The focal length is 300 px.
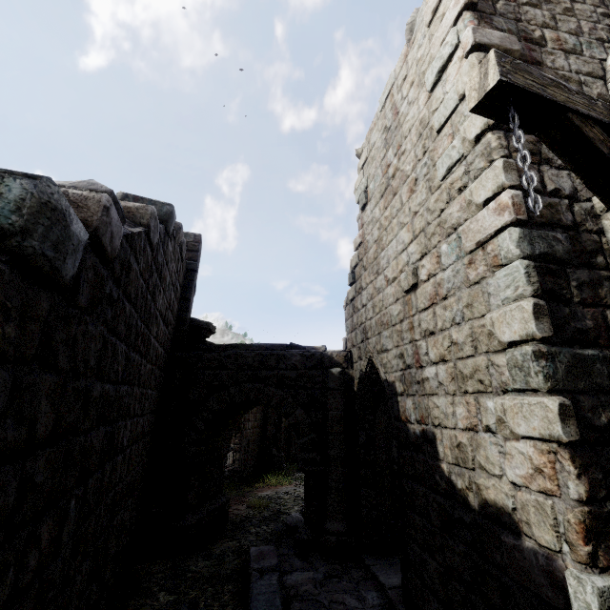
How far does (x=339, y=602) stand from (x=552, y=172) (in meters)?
6.73

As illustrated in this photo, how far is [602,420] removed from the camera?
2.60 meters

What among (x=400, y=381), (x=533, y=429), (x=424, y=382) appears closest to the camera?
(x=533, y=429)

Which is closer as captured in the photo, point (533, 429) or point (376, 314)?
point (533, 429)

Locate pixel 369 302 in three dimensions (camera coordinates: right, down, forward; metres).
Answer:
(1.48, -0.05, 7.00)

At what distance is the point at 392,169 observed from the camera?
621 cm

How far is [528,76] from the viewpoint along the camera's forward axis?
1.56m

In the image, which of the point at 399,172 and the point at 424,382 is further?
the point at 399,172

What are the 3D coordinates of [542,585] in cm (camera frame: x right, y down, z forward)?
(195, 230, 250)

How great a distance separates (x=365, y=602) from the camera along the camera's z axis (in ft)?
15.9

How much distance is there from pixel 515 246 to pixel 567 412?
1545 millimetres

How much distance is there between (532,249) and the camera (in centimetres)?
300

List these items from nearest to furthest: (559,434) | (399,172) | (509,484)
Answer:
1. (559,434)
2. (509,484)
3. (399,172)

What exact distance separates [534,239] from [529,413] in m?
1.67

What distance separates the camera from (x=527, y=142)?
351 centimetres

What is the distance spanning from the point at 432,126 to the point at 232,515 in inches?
474

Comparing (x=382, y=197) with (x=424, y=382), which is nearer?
(x=424, y=382)

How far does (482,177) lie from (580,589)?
3.74 m

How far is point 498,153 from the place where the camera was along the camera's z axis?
3.41 meters

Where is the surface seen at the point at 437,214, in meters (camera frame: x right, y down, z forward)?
(1.94, -1.32, 4.48)

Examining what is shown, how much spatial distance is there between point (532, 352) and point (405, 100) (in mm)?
5301

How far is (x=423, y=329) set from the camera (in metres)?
4.63

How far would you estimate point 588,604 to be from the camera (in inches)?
84.5
